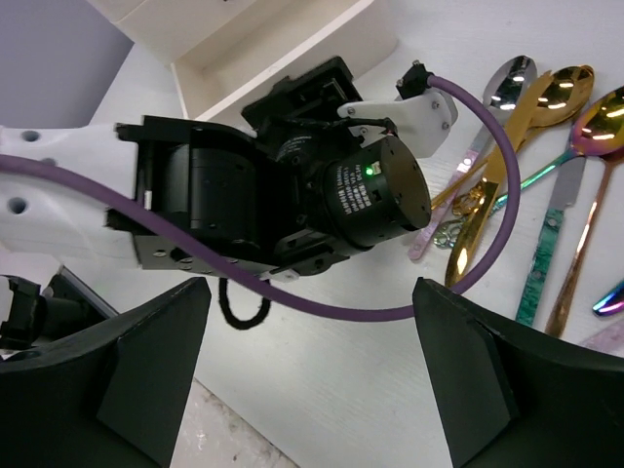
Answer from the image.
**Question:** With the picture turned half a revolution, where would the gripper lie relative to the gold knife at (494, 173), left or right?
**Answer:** right

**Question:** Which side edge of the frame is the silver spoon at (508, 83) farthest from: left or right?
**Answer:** left

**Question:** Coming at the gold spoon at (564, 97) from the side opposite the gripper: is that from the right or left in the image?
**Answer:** right

